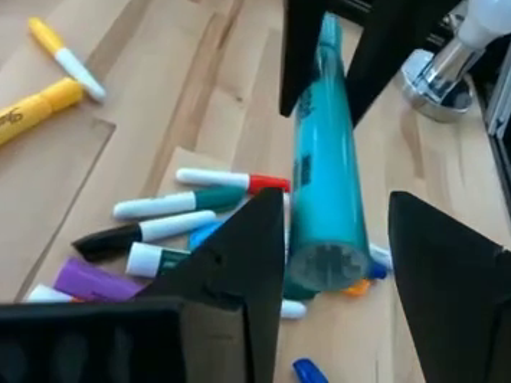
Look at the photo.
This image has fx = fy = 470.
Input: Estimate the straight-line distance from the gripper tips to the red marker located at (196, 176). Answer in a sentence.
Output: Distance from the claw tips to the red marker located at (196, 176) is estimated at 22.9 cm.
Input: To reach the thick teal marker located at (330, 254), how far do I go left or right, up or down, forward or back? Answer in a sentence.
Output: Along the gripper's own axes, the thick teal marker located at (330, 254) is offset from the fingertips by 0.4 cm left, 0.3 cm down and 1.4 cm back.
